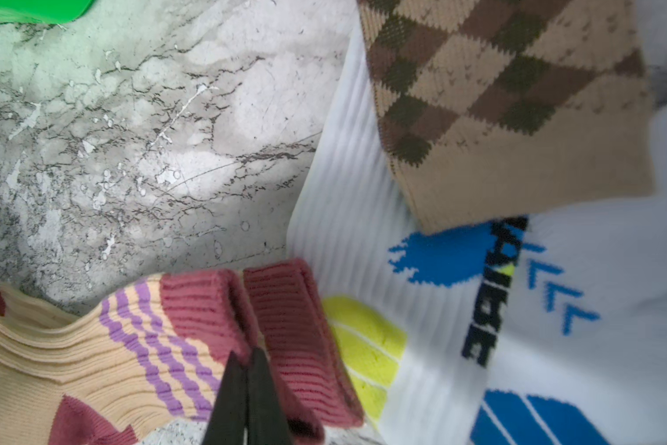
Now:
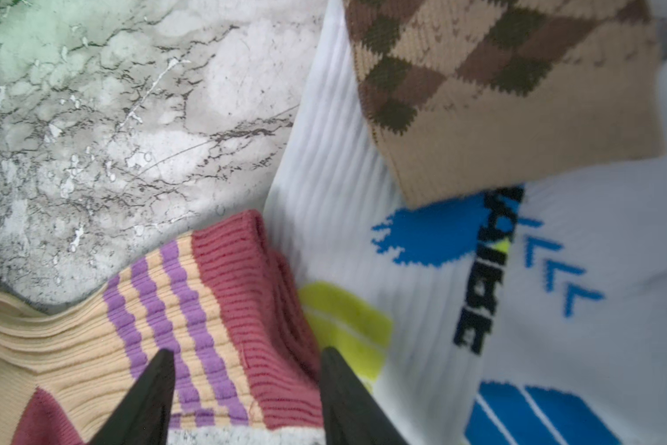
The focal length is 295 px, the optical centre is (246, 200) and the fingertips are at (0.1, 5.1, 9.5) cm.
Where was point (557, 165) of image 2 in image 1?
[558, 200]
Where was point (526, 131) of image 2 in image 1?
[531, 168]
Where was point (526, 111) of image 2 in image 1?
[531, 149]
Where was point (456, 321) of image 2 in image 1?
[465, 336]
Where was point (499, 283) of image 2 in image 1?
[504, 303]
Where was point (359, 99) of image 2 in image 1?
[378, 132]
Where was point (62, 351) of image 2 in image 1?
[81, 361]
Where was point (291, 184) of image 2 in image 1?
[314, 206]
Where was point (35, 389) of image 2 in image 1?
[62, 396]
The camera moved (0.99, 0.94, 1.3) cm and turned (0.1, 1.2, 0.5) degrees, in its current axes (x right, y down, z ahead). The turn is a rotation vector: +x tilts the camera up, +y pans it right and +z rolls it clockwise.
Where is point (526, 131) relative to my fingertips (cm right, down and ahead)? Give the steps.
In image 1: (531, 168)
Lens distortion: small
Corrected for the turn = (531, 168) rotated by (-0.1, -1.2, -0.5) degrees = (519, 167)
Disparity in y = 167 − 131 = 36 px
Pixels from centre = 167 − 200 = -33 px
Depth = (focal length × move down − pixels from centre × move ahead) / disparity = (295 × 0.94 − (-33) × 1.3) / 36 = (277.3 − (-42.9)) / 36 = 320.2 / 36 = 8.9 cm
Right of the camera ≈ 8.5 cm
Down from the camera ≈ -1.9 cm
From the fingertips = (right, down, depth) − fingertips = (8.5, -1.9, 8.9) − (0.1, 5.1, 9.5) = (8.4, -7.0, -0.6) cm
If I closed now, would that point be between the fingertips? no
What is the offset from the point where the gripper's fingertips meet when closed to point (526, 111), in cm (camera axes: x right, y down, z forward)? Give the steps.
In image 1: (531, 149)
Lens distortion: small
Corrected for the turn = (531, 149) rotated by (-0.1, -1.2, -0.5) degrees = (519, 148)
Disparity in y = 148 − 111 = 37 px
Pixels from centre = 148 − 200 = -52 px
Depth = (focal length × move down − pixels from centre × move ahead) / disparity = (295 × 0.94 − (-52) × 1.3) / 37 = (277.3 − (-67.6)) / 37 = 344.9 / 37 = 9.3 cm
Right of the camera ≈ 8.9 cm
Down from the camera ≈ -2.6 cm
From the fingertips = (right, down, depth) − fingertips = (8.9, -2.6, 9.3) − (0.1, 5.1, 9.5) = (8.8, -7.7, -0.2) cm
If I closed now, would that point be between the fingertips? no
